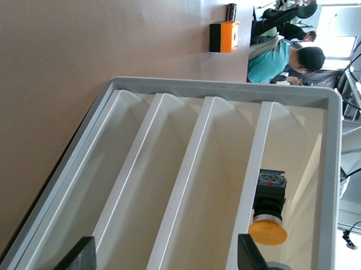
- What's the camera depth reading for the slats at (169,202)?
[A] 3.6 inches
[B] 9.3 inches
[C] 5.8 inches
[D] 2.2 inches
- B
- What is the distance that the fingertips are from the orange-capped switch at (268,211)?
[A] 5.1 inches
[B] 10.9 inches
[C] 1.1 inches
[D] 2.4 inches
- A
